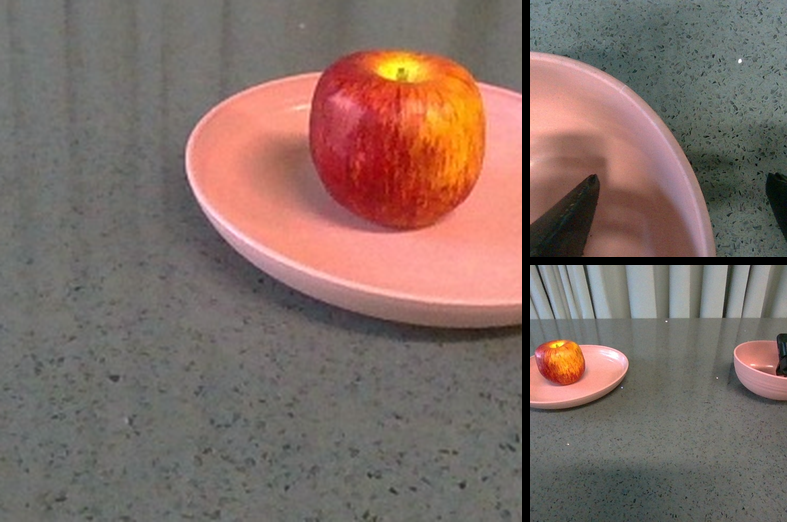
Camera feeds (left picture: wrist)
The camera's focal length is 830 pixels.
To fit around the apple at <399, 141>, the fingers should spread 2.7 inches.
Along the camera's viewing axis, the apple at <399, 141> is 12.2 inches out.
